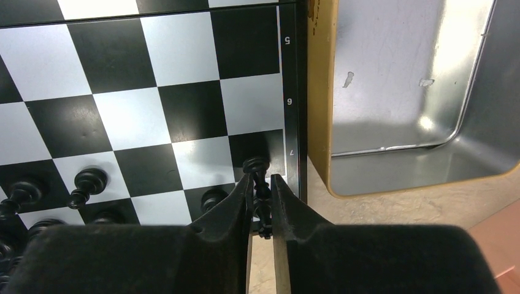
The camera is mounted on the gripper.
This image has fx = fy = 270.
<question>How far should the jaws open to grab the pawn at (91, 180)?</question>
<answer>1.2 centimetres</answer>
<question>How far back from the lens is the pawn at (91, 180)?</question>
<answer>14.4 centimetres</answer>
